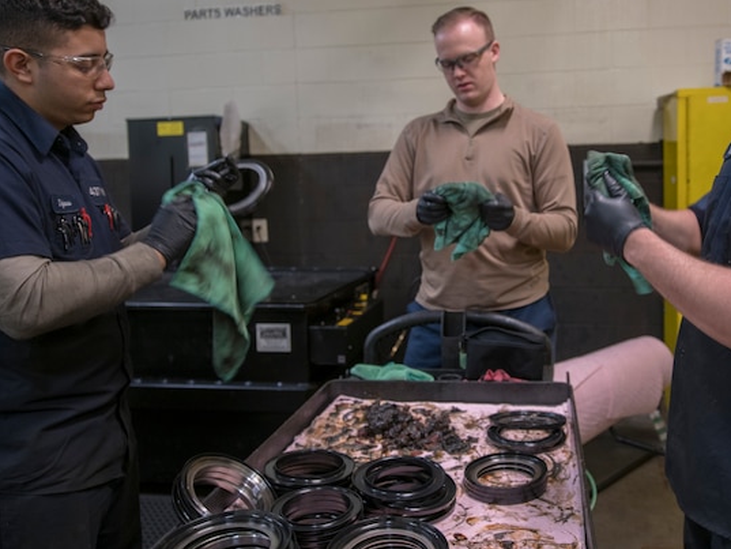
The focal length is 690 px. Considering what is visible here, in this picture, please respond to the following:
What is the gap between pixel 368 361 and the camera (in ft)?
6.90

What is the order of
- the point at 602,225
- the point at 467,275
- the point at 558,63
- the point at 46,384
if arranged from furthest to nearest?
the point at 558,63 > the point at 467,275 > the point at 46,384 > the point at 602,225

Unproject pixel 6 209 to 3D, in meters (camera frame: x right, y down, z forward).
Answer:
(-0.66, -0.12, 1.34)

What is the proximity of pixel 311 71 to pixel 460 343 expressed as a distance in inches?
93.3

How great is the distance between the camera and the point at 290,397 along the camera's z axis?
2.66m

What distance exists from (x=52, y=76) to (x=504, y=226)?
122 cm

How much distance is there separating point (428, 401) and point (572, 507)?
558 mm

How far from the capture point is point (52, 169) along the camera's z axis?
1521mm

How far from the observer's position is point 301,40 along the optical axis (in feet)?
12.5

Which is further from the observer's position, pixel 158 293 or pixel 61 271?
pixel 158 293

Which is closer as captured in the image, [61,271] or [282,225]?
[61,271]

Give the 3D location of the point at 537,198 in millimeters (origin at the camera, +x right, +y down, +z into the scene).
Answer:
(591, -262, 2328)

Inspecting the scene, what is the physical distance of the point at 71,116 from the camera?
5.14 ft

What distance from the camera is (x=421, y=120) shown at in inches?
97.6

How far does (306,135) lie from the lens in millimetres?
3902

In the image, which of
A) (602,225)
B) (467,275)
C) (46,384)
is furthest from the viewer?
(467,275)

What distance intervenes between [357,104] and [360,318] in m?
1.49

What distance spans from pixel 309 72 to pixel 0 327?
110 inches

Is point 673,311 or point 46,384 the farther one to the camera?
point 673,311

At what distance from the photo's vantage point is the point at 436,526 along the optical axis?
1171mm

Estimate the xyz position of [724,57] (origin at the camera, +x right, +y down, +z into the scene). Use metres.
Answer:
(1.64, -0.99, 2.99)

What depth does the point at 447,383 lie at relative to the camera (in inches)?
66.6

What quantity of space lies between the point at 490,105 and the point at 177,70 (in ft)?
7.52
